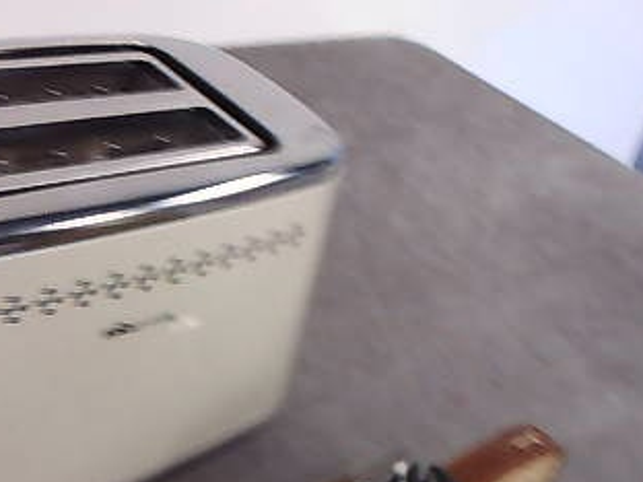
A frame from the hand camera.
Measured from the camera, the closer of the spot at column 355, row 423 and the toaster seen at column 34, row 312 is the toaster seen at column 34, row 312.
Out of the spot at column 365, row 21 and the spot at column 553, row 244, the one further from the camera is the spot at column 365, row 21.
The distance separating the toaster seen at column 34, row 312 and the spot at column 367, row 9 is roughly 0.823 meters.
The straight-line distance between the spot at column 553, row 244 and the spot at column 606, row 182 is 0.170 meters.
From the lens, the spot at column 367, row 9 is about 1.107 meters away.
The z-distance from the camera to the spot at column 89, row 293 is 0.366 meters.
